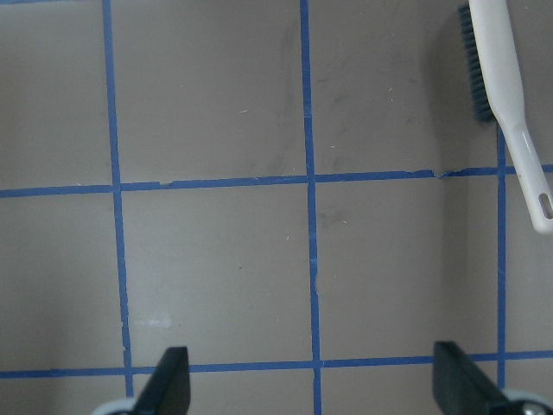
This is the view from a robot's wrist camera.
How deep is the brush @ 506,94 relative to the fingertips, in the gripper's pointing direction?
around 298 mm
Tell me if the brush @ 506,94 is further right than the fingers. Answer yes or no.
yes
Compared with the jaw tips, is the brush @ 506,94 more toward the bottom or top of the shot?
top
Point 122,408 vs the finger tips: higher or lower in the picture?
lower
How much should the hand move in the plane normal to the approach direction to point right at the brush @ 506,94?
236 mm right, 153 mm up
